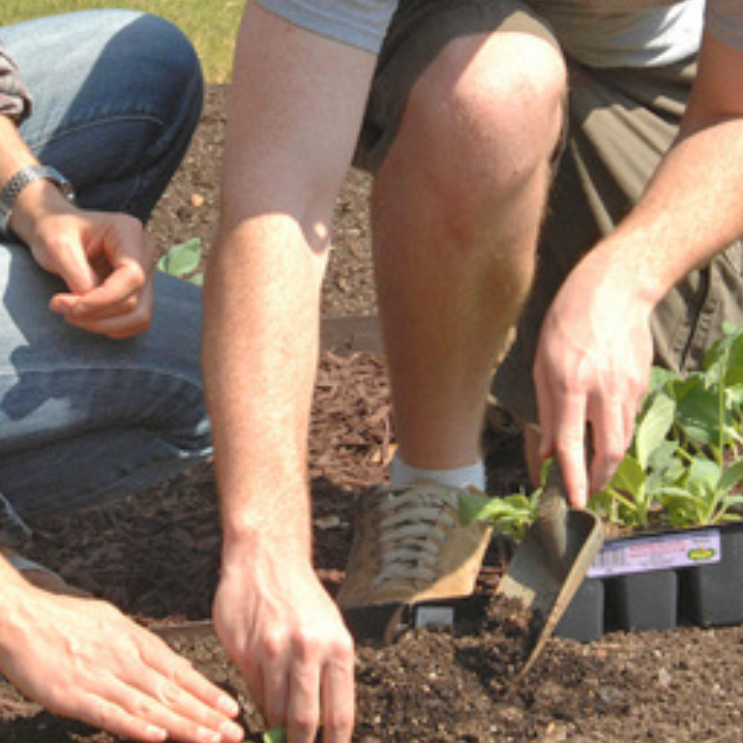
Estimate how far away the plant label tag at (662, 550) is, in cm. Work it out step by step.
Endpoints: (592, 563), (721, 547)
Actual size: about 16.8 cm
Apparent size = sqrt((721 - 592)^2 + (563 - 547)^2) = 130 px
Focal length: about 1860 px
Depth = focal length * actual size / apparent size = 1860 * 16.8 / 130 = 240.4 cm
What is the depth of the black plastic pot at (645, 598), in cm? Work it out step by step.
Endpoints: (605, 601), (677, 601)
Actual size: about 9.6 cm
Apparent size = 677 - 605 = 72 px
Depth = focal length * actual size / apparent size = 1860 * 9.6 / 72 = 248.0 cm
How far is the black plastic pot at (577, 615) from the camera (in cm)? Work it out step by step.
Endpoints: (586, 578), (586, 643)
Actual size: about 8.4 cm
Apparent size = 643 - 578 = 65 px
Depth = focal length * actual size / apparent size = 1860 * 8.4 / 65 = 240.4 cm
